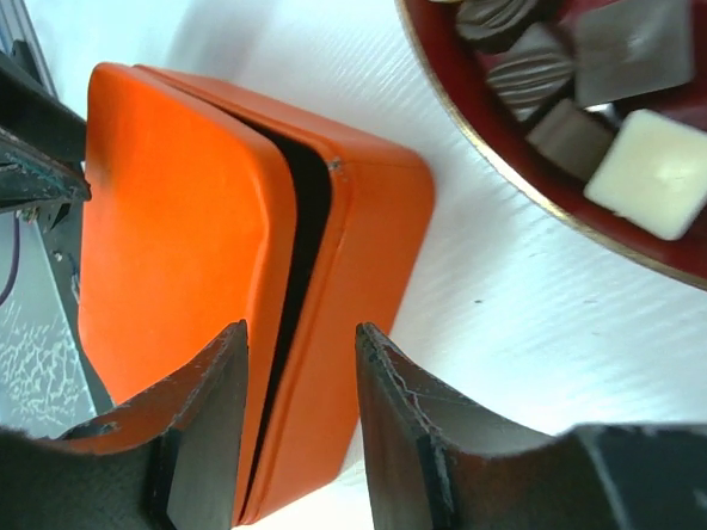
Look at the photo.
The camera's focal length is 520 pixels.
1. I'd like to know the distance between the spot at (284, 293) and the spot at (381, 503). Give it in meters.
The distance is about 0.093 m.
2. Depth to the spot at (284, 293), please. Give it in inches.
Depth: 7.0 in.
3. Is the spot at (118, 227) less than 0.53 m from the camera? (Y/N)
Y
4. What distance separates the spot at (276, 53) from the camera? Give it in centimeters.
26.7 cm from the camera.
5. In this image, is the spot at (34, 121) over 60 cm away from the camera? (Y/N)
N
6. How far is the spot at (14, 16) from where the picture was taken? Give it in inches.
Maybe 20.0 in.
